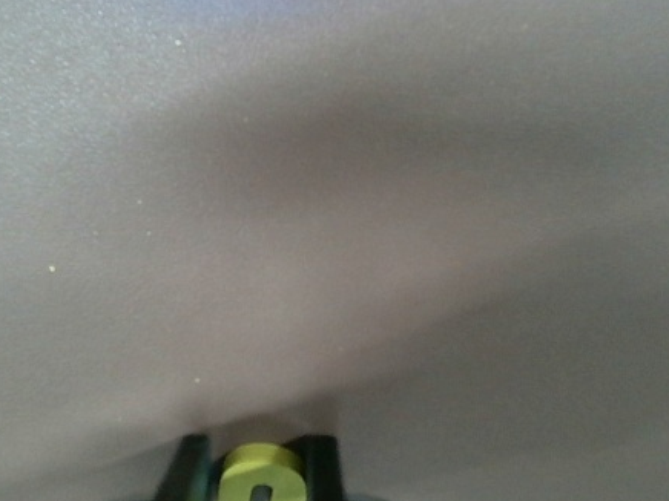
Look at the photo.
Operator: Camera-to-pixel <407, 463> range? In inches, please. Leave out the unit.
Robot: 6.3
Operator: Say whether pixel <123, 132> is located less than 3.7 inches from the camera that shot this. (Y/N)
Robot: N
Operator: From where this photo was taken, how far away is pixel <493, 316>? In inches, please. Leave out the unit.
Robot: 5.9
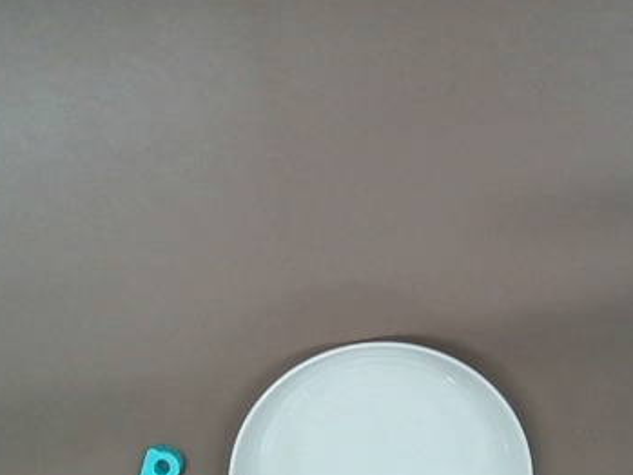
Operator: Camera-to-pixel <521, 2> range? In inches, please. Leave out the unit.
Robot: 16.7
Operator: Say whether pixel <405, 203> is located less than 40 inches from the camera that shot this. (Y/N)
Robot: Y
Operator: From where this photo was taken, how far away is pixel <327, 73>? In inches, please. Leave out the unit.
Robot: 17.3
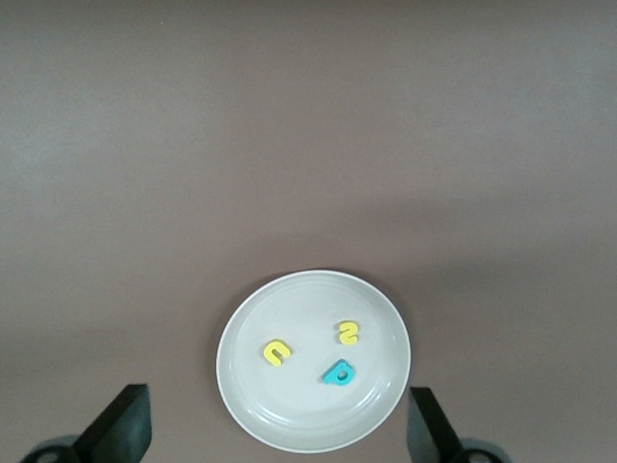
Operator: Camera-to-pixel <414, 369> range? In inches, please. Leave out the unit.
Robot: 18.8
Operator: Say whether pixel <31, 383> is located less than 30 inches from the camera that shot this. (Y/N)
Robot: Y
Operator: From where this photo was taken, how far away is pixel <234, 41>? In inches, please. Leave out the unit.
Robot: 16.2
